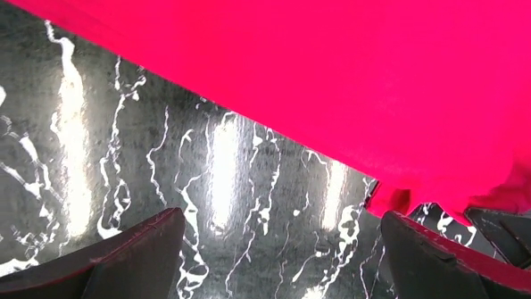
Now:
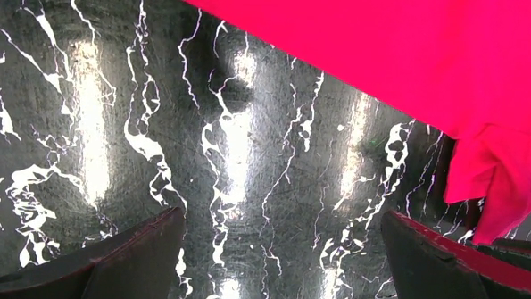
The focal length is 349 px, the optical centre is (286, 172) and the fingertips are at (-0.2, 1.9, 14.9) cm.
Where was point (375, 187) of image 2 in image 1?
[330, 260]
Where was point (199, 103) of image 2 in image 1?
[166, 200]
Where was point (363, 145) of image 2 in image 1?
[317, 226]
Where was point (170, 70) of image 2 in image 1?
[139, 174]
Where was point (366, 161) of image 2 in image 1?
[320, 238]
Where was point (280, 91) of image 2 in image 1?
[239, 186]
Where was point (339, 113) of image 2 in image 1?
[294, 201]
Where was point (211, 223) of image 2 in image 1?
out of view
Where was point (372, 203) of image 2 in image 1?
[328, 273]
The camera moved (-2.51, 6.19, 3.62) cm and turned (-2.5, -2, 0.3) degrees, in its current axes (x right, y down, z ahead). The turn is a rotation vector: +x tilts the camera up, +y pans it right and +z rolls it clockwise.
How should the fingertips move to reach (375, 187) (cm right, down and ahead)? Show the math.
Match in image 1: (330, 260)
Lens distortion: small
Corrected for the turn = (330, 260) rotated by (2.5, 2, -0.3) degrees = (342, 244)
Parallax in y = 244 - 187 = 57 px
Pixels from centre = 244 - 172 = 72 px
Depth = (focal length * move down - pixels from centre * move ahead) / parallax = (349 * 6.19 - 72 * 3.62) / 57 = (2160.31 - 260.64) / 57 = 1899.67 / 57 = 33.3 cm
Right of the camera = (x - centre x) * depth / focal length = (375 - 286) * 33.3 / 349 = 8.5 cm
Down from the camera = (y - centre y) * depth / focal length = (187 - 172) * 33.3 / 349 = 1.4 cm
From the fingertips = (right, down, depth) - fingertips = (8.5, 1.4, 33.3) - (-0.2, 1.9, 14.9) = (8.7, -0.5, 18.4) cm
Is that point where the fingertips would close? no
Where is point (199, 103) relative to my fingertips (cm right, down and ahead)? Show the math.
Match in image 1: (166, 200)
Lens distortion: small
Corrected for the turn = (166, 200) rotated by (2.5, 2, -0.3) degrees = (180, 185)
Parallax in y = 185 - 103 = 82 px
Pixels from centre = 185 - 172 = 13 px
Depth = (focal length * move down - pixels from centre * move ahead) / parallax = (349 * 6.19 - 13 * 3.62) / 82 = (2160.31 - 47.06) / 82 = 2113.25 / 82 = 25.8 cm
Right of the camera = (x - centre x) * depth / focal length = (199 - 286) * 25.8 / 349 = -6.4 cm
Down from the camera = (y - centre y) * depth / focal length = (103 - 172) * 25.8 / 349 = -5.1 cm
From the fingertips = (right, down, depth) - fingertips = (-6.4, -5.1, 25.8) - (-0.2, 1.9, 14.9) = (-6.2, -7.0, 10.9) cm
Is that point where the fingertips would close? no
